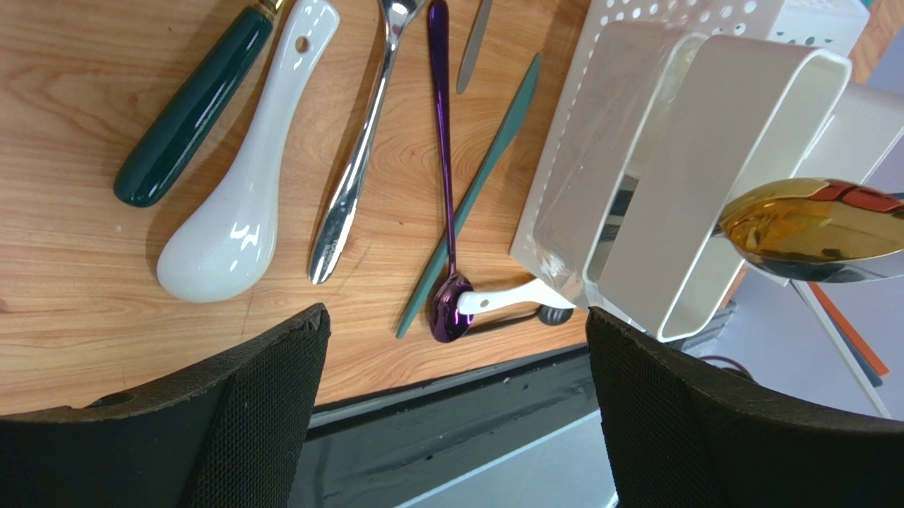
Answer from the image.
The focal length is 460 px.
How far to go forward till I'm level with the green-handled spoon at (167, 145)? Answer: 51mm.
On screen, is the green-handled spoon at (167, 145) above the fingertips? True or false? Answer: True.
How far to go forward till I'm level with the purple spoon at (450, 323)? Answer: 85mm.
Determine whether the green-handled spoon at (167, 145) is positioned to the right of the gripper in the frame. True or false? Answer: False.
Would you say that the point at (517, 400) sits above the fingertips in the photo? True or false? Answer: False.
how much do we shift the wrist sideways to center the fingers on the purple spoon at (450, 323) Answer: Left by 6mm.
